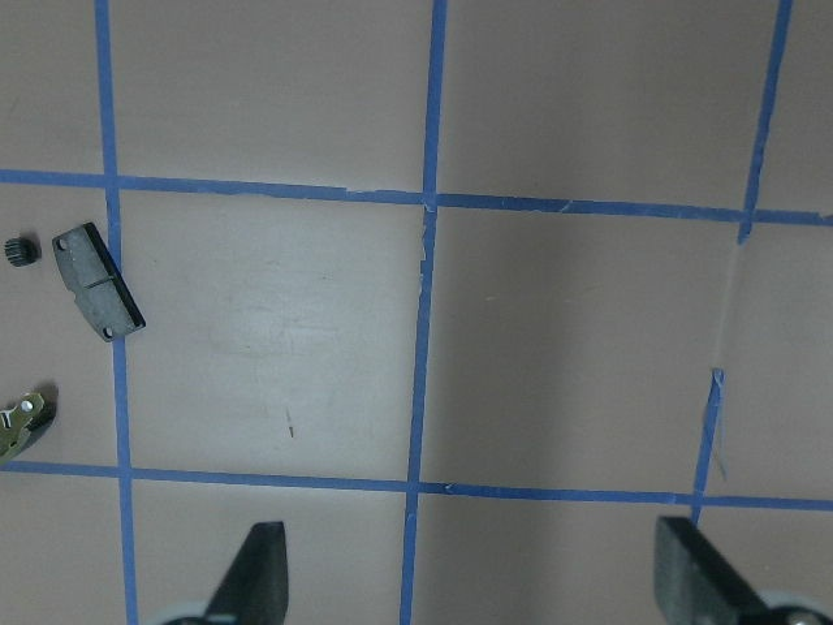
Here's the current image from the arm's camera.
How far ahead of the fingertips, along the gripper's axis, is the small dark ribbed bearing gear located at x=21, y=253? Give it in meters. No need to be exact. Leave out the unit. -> 0.30
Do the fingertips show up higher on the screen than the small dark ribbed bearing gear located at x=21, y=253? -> no
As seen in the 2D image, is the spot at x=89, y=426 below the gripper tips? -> no
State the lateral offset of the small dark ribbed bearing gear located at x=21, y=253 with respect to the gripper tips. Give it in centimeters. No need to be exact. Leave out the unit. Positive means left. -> 32
